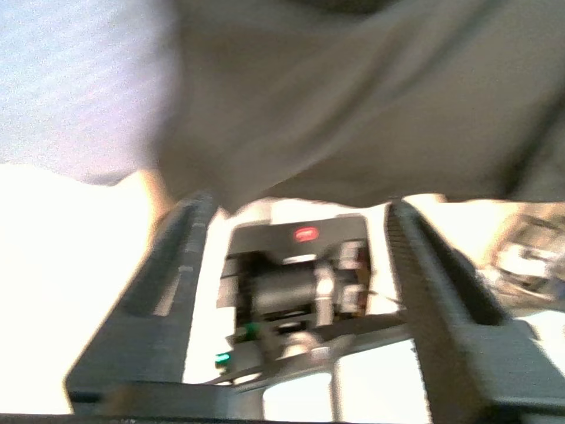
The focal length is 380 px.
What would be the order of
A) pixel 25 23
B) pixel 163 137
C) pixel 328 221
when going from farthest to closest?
pixel 328 221
pixel 163 137
pixel 25 23

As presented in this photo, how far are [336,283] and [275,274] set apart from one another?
5.26 inches

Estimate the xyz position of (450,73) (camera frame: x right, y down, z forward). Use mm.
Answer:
(114, -94, 264)

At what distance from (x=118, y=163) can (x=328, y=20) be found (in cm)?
15.1

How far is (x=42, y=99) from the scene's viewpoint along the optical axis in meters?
0.186

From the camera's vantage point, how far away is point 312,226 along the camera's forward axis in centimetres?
64.0

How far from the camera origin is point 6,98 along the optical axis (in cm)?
18.1

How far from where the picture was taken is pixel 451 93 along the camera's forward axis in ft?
0.905

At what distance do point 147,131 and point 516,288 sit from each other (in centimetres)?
129.8

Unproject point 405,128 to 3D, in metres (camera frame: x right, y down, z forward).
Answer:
(0.092, -0.062, 0.290)

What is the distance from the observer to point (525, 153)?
0.336 m

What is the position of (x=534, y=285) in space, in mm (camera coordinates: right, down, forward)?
(792, 231, 1224)

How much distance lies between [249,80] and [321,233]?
1.501ft

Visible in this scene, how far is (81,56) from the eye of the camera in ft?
0.584

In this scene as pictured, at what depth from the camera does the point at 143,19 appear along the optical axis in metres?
0.177

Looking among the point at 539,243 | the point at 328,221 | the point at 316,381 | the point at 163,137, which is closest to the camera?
the point at 163,137

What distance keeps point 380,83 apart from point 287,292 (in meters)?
0.498

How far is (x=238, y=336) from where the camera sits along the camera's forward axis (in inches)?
27.75

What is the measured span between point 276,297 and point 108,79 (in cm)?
54.1

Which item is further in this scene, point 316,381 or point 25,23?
point 316,381

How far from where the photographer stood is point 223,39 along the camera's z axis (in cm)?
19.4

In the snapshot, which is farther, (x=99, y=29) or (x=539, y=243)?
(x=539, y=243)
